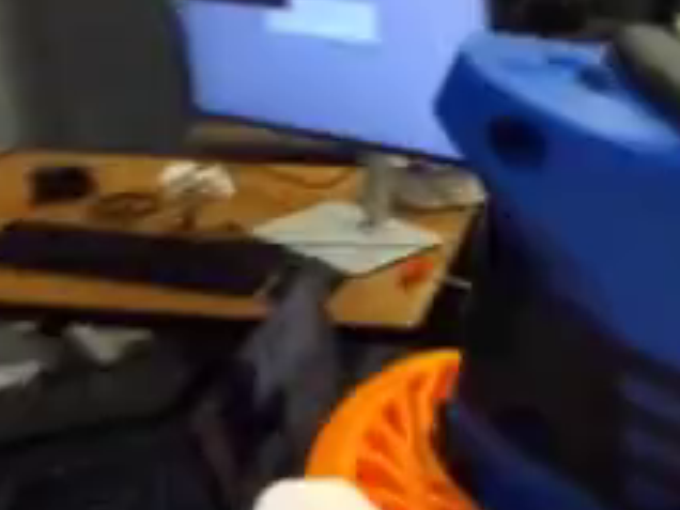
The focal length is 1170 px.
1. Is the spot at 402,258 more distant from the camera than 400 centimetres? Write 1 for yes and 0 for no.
0
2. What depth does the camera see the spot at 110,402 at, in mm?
3072 millimetres
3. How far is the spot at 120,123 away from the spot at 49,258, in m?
1.876 metres
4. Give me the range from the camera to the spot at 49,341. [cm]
344.4 centimetres
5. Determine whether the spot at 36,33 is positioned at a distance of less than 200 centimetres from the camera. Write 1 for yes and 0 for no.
0
